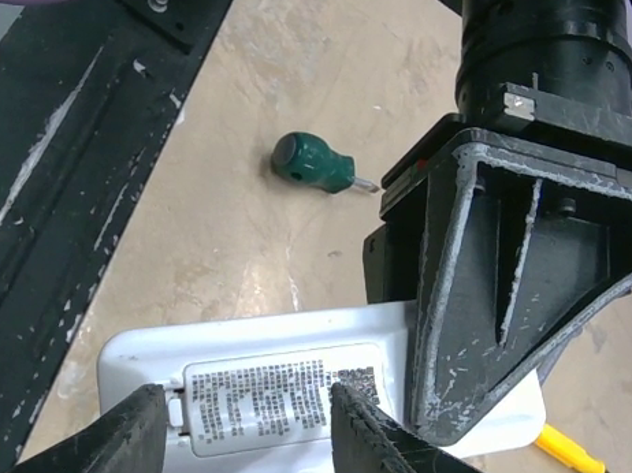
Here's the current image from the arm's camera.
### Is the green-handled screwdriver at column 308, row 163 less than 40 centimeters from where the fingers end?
yep

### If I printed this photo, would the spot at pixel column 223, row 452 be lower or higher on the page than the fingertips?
lower

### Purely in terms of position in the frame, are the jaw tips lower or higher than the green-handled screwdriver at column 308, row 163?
lower

